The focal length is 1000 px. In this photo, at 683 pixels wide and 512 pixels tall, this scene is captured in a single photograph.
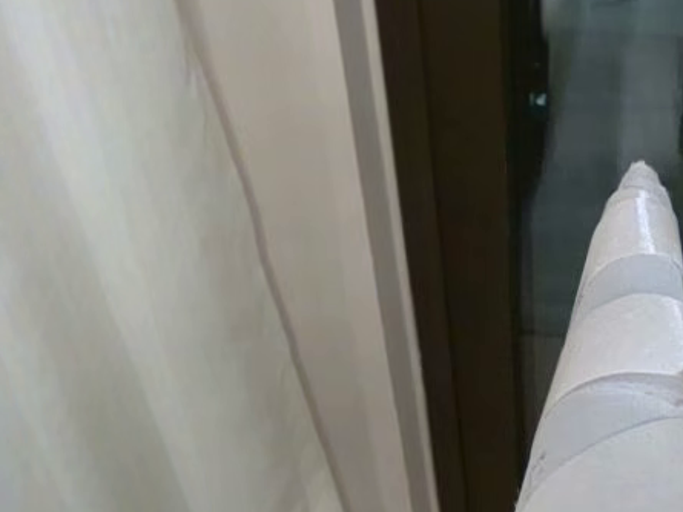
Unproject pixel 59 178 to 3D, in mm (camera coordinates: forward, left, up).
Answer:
(804, 196, 54)

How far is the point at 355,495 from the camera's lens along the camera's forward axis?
1.152 metres

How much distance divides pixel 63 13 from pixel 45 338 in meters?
0.273

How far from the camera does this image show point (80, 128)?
2.519 feet

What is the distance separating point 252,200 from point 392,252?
147mm

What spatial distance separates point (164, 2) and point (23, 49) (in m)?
0.097

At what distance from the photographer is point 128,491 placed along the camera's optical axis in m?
1.003

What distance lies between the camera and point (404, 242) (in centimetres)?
101.5

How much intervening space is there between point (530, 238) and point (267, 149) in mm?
293

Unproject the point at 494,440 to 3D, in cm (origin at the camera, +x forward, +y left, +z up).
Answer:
(118.1, -18.1, -22.1)

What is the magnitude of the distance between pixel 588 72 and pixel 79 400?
0.522m

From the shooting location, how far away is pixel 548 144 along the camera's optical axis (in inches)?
37.35

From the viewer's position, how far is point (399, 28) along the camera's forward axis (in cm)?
87.2

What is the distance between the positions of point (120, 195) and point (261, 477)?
342 mm

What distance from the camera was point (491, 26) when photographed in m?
0.851

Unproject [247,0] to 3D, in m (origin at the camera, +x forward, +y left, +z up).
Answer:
(0.791, 0.063, 0.186)

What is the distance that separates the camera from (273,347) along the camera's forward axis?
930 millimetres

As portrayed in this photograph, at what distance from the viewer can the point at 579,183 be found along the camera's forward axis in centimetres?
96.8
